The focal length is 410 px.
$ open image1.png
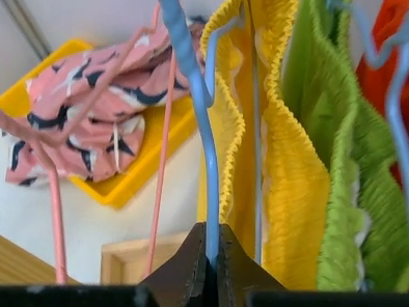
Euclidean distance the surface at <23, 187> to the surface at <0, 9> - 397 mm
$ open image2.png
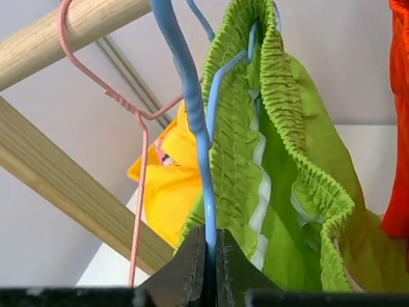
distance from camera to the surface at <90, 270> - 932 mm
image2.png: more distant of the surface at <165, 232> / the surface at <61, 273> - the surface at <61, 273>
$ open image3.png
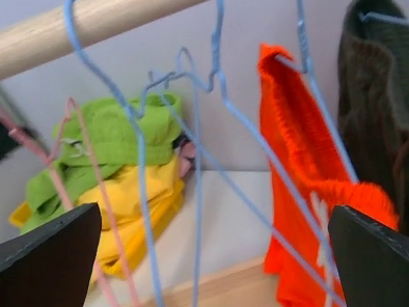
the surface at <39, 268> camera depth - 98 mm
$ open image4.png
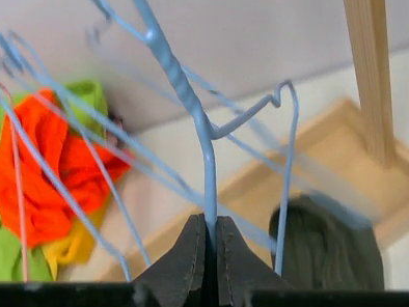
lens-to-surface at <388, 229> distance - 560 mm
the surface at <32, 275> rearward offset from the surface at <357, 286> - 208 mm
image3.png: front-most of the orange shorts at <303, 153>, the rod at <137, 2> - the rod
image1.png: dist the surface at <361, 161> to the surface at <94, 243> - 509 mm
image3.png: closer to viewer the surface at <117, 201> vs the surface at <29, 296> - the surface at <29, 296>
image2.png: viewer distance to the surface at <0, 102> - 314 mm
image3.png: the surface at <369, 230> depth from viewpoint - 112 mm
